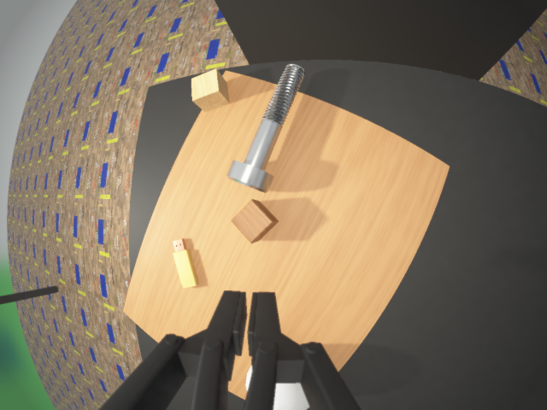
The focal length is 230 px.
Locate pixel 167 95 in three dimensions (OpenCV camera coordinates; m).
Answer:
(-0.132, -0.136, 0.241)

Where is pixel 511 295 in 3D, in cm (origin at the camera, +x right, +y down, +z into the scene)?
(27.3, 10.3, 14.6)

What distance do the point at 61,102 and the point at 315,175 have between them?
111.36 inches

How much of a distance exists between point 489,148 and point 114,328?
75.62 inches

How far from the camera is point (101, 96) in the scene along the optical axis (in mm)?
1324

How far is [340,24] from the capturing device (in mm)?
457

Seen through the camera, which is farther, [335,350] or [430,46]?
[430,46]

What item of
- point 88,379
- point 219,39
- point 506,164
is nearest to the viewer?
point 506,164

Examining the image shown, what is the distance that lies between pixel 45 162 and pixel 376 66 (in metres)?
2.784

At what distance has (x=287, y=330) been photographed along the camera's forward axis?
0.197m

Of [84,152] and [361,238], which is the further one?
[84,152]

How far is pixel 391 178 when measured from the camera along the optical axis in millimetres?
186

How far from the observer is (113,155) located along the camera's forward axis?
1.230 metres

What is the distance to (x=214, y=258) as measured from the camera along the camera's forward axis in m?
0.215

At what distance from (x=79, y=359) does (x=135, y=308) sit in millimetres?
2470

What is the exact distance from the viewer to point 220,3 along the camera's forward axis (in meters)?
0.399

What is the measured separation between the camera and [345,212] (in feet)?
0.634
